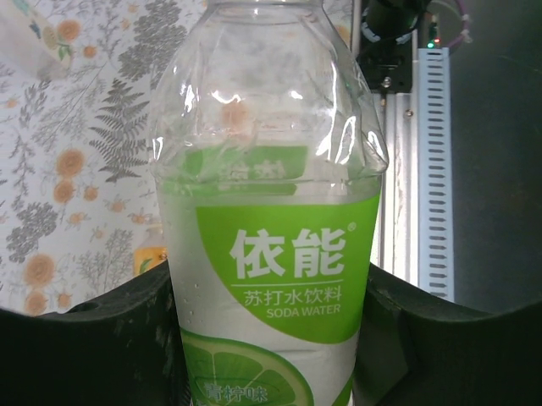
(1) To get to the bottle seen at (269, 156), must the yellow label seen at (147, 257) move right or left in the picture?
Solution: right
(2) Horizontally in the photo, is the path from the yellow label seen at (147, 257) to the green label seen at (292, 262) to the right or to the left?
Solution: right
(3) Quick check: is the green label seen at (292, 262) too wide for fingers that open to 2.3 centimeters?
Solution: yes
